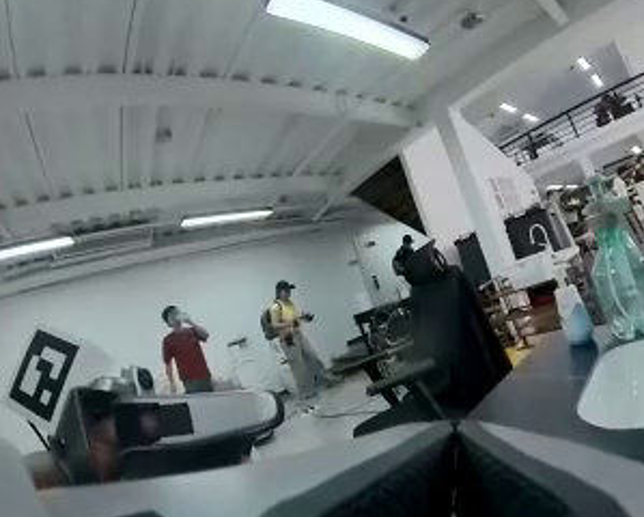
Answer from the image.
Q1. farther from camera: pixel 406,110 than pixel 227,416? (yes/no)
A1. Yes

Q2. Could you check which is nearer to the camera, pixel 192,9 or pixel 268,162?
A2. Pixel 192,9.

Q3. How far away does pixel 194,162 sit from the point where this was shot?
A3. Maybe 11.5ft.

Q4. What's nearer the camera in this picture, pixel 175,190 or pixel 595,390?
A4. Pixel 595,390 is nearer.

